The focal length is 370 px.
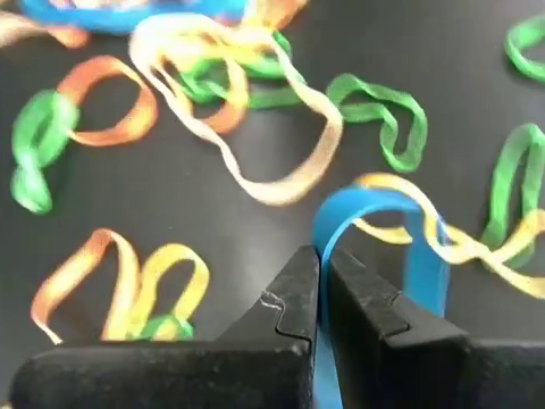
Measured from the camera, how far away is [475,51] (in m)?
0.218

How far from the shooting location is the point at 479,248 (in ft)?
0.612

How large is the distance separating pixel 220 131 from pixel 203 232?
0.062 m

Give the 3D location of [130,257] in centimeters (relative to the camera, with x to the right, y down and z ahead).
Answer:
(-7.9, 2.9, 20.9)

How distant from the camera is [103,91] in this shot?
0.248 metres

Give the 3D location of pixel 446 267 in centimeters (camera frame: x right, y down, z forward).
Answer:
(8.9, 3.2, 18.5)

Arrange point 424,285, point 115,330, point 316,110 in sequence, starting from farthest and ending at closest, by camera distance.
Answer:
point 316,110
point 115,330
point 424,285

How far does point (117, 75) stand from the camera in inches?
9.84

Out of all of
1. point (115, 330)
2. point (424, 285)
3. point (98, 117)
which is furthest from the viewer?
point (98, 117)

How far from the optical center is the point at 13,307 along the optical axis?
0.216 m

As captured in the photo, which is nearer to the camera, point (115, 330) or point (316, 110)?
point (115, 330)

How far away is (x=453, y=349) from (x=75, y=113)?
258mm

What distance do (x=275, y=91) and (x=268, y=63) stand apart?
0.71 inches

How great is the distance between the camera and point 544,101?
0.204 m

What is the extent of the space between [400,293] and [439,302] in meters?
0.122

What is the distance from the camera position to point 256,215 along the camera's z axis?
21.0 centimetres

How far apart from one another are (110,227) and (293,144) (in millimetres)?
117

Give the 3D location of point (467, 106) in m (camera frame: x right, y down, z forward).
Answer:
(0.114, -0.058, 0.210)

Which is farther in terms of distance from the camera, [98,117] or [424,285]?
[98,117]

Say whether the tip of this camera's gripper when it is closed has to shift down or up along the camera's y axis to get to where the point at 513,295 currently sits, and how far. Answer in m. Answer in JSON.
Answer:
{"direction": "down", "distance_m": 0.028}

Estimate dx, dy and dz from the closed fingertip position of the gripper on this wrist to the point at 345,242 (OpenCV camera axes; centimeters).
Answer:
(2.4, 0.3, 9.0)

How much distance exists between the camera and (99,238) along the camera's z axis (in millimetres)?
220

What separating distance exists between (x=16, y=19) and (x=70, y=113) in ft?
0.315

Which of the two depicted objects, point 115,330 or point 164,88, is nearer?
point 115,330

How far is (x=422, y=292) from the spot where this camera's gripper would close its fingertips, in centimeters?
9.6

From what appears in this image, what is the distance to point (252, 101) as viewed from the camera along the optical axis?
0.749ft

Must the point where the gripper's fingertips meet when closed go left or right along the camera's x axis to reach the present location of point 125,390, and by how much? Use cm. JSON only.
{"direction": "left", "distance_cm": 3.0}
